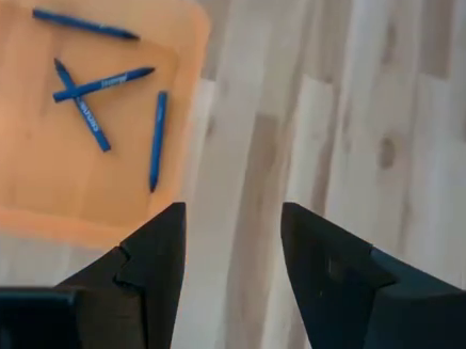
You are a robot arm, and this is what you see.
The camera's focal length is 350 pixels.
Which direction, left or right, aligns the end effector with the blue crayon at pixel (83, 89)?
Left

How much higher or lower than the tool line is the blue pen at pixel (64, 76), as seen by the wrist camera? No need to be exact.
Up by 2 cm

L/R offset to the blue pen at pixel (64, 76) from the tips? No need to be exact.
Left by 13 cm

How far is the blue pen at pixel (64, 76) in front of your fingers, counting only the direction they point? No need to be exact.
About 20 cm

